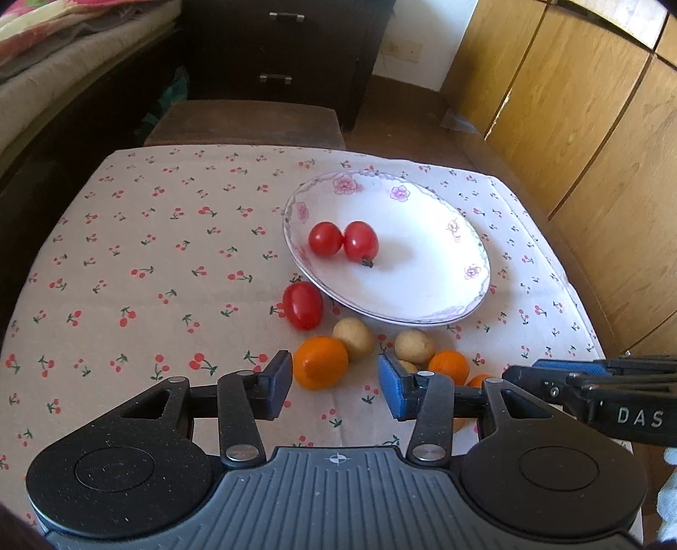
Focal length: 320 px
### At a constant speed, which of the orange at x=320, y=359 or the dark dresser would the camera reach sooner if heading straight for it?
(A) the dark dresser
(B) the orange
B

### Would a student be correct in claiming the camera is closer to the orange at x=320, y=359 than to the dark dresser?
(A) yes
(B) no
A

